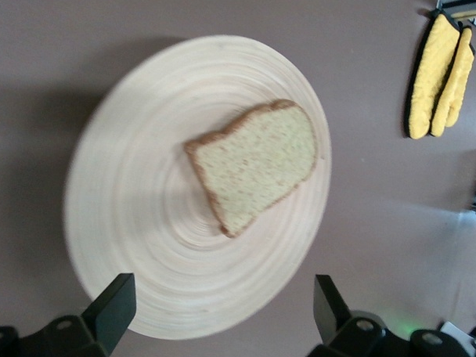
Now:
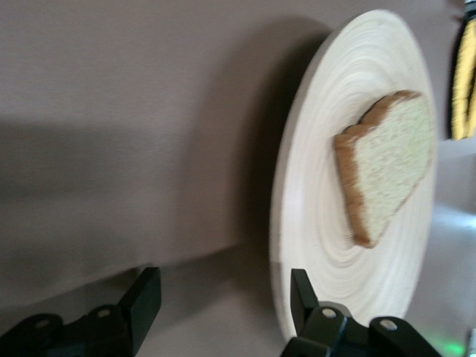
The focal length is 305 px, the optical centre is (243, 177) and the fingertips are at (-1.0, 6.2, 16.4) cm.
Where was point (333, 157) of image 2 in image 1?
[186, 159]
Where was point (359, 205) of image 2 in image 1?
[213, 201]
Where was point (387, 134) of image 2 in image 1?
[246, 141]
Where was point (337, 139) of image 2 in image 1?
[185, 144]
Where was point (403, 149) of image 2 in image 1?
[272, 154]
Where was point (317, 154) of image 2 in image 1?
[157, 157]
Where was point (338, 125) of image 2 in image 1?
[190, 132]
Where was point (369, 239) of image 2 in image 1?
[227, 229]
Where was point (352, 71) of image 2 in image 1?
[198, 87]
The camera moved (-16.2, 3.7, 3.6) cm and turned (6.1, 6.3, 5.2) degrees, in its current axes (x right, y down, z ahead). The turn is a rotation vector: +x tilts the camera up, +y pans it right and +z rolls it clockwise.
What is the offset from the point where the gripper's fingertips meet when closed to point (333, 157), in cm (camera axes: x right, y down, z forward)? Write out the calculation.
Match in image 1: (186, 159)
Lens distortion: small
Without the rotation = (186, 159) rotated by (-6.1, -6.3, -5.2) degrees = (150, 198)
Shift in x = 150 - 333 = -183 px
Pixels from centre = 150 - 243 = -93 px
Depth = (focal length × move right - pixels from centre × move ahead) / shift = (305 × (-16.2) - (-93) × 3.6) / (-183) = (-4941 - (-334.8)) / (-183) = -4606.2 / (-183) = 25.2 cm
Right of the camera = (x - centre x) × depth / focal length = (333 - 243) × 25.2 / 305 = 7.4 cm
Down from the camera = (y - centre y) × depth / focal length = (157 - 177) × 25.2 / 305 = -1.7 cm
From the fingertips = (right, down, depth) - fingertips = (7.4, -1.7, 25.2) - (-1.0, 6.2, 16.4) = (8.4, -7.9, 8.8) cm
Would the fingertips close on that exact spot? no
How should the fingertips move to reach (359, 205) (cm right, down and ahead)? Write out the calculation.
Match in image 1: (213, 201)
Lens distortion: small
Without the rotation = (213, 201) rotated by (-6.1, -6.3, -5.2) degrees = (182, 239)
Shift in x = 182 - 359 = -177 px
Pixels from centre = 182 - 243 = -61 px
Depth = (focal length × move right - pixels from centre × move ahead) / shift = (305 × (-16.2) - (-61) × 3.6) / (-177) = (-4941 - (-219.6)) / (-177) = -4721.4 / (-177) = 26.7 cm
Right of the camera = (x - centre x) × depth / focal length = (359 - 243) × 26.7 / 305 = 10.2 cm
Down from the camera = (y - centre y) × depth / focal length = (205 - 177) × 26.7 / 305 = 2.5 cm
From the fingertips = (right, down, depth) - fingertips = (10.2, 2.5, 26.7) - (-1.0, 6.2, 16.4) = (11.2, -3.7, 10.3) cm
Would the fingertips close on that exact spot? no
